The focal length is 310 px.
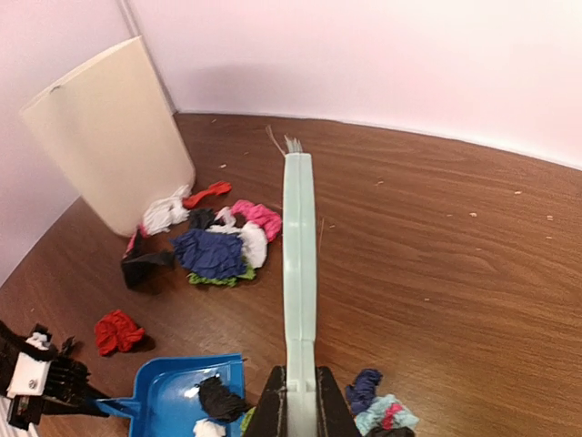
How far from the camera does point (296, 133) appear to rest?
563mm

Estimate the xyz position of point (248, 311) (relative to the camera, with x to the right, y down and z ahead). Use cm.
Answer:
(-5.1, 10.4, 32.5)

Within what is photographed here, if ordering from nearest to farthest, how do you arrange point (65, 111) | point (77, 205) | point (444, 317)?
point (444, 317) < point (65, 111) < point (77, 205)

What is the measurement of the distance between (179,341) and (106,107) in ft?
0.998

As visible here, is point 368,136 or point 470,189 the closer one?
point 470,189

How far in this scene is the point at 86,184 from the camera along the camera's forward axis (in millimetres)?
364

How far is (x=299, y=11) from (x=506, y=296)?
0.528 m

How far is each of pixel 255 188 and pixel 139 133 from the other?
19.4 cm

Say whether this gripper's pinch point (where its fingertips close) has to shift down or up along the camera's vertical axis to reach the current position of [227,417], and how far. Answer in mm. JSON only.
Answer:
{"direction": "down", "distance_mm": 125}

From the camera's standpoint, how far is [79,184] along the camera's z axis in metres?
0.365

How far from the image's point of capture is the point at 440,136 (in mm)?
467

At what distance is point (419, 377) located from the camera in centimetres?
23.5

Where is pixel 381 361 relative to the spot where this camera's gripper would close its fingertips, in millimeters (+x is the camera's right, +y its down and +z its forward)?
(78, 79, 164)

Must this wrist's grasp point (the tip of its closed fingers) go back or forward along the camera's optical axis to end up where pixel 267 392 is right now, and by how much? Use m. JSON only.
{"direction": "back", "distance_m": 0.017}

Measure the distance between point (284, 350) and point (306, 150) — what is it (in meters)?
0.336

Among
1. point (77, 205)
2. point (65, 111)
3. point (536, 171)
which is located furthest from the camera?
point (77, 205)

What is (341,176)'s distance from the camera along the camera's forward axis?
449 millimetres

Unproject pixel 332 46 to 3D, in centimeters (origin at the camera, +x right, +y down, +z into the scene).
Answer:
(6.5, -29.5, 48.0)

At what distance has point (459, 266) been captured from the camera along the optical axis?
30.1 centimetres

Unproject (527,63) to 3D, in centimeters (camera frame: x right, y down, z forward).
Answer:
(33.7, -22.2, 31.9)

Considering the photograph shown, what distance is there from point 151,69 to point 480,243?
49.0 cm

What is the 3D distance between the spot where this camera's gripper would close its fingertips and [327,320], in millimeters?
215

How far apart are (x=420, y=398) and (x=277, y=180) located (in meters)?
0.358

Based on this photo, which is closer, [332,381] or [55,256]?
[332,381]

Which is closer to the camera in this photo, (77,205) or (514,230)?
(514,230)

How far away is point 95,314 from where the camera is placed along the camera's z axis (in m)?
0.365

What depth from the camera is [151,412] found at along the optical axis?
0.831 ft
